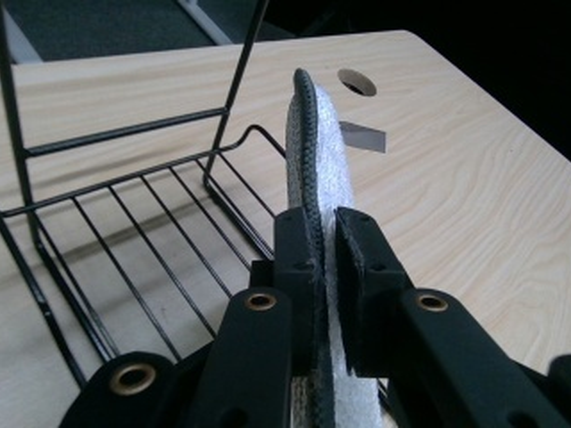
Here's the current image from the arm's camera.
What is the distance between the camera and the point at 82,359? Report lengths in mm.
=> 171 millimeters
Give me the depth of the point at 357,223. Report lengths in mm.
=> 97 millimeters
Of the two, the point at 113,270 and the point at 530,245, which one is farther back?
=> the point at 530,245
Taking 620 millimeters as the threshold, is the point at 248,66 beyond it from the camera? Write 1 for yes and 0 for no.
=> 0
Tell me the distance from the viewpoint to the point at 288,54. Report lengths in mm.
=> 409 millimeters
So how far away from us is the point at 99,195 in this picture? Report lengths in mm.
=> 224 millimeters
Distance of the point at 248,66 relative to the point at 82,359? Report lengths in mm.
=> 289 millimeters
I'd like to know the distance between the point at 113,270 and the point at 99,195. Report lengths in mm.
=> 50 millimeters
